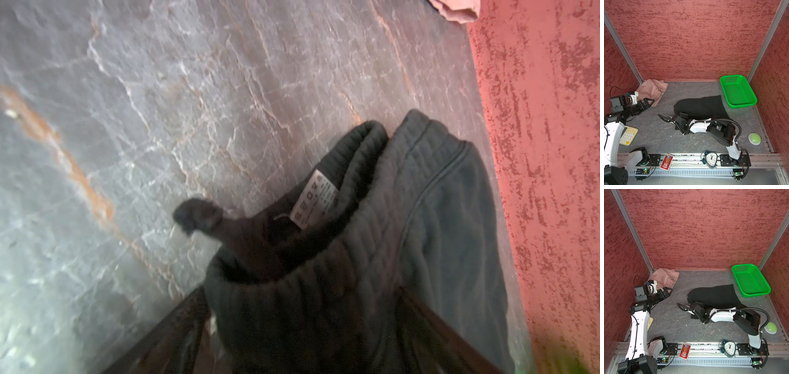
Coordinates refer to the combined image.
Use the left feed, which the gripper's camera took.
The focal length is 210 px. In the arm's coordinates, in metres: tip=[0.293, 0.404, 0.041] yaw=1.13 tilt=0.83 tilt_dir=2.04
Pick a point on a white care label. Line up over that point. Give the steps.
White care label: pixel (313, 197)
Spot straight below the gripper: (266, 284)
Offset right in the image ≈ 0.023 m
Offset up in the image ≈ 0.046 m
Image right, in the arm's axes = (cos(yaw), sin(yaw)) = (cos(1.13), sin(1.13)) = (0.427, 0.904)
Image up, in the arm's axes = (-sin(yaw), cos(yaw)) = (-0.904, 0.427)
Move = offset right · image right + offset up · image up = 0.023 · (0.427, 0.904) + 0.046 · (-0.904, 0.427) = (-0.032, 0.040) m
New position = tip + move = (0.293, 0.404) + (-0.032, 0.040) = (0.261, 0.444) m
Distance to move = √((-0.032)² + 0.040²) = 0.051 m
Lined up to begin with (within 0.02 m)? 0.051 ≥ 0.02, so no
